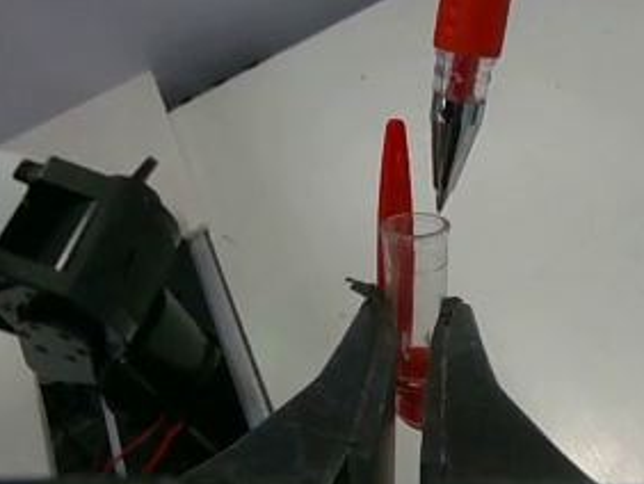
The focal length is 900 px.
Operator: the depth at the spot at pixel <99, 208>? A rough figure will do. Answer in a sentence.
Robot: The scene depth at the spot at pixel <99, 208> is 43 centimeters.
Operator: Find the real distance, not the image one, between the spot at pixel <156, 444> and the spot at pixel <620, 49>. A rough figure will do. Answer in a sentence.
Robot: The spot at pixel <620, 49> lies at a distance from the spot at pixel <156, 444> of about 37 centimeters.
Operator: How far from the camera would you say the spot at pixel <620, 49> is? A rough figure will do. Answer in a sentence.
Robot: The camera's distance to the spot at pixel <620, 49> comes out to 56 centimeters.
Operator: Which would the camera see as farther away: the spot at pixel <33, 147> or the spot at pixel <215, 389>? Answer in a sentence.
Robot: In this photo, of the spot at pixel <33, 147> and the spot at pixel <215, 389>, the more distant one is the spot at pixel <33, 147>.
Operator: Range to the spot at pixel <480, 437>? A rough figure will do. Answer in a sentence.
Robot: From the lens, the spot at pixel <480, 437> is about 9 centimeters away.
